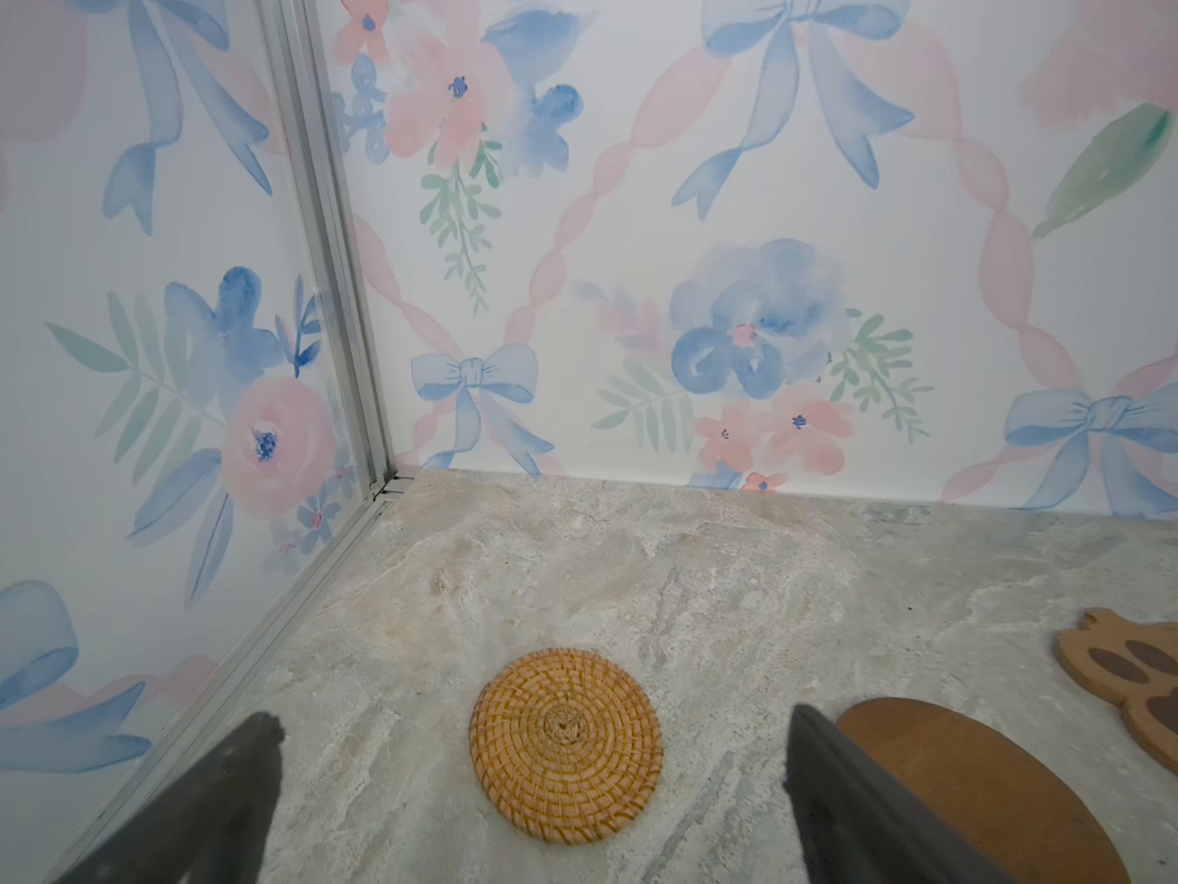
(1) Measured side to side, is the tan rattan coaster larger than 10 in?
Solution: no
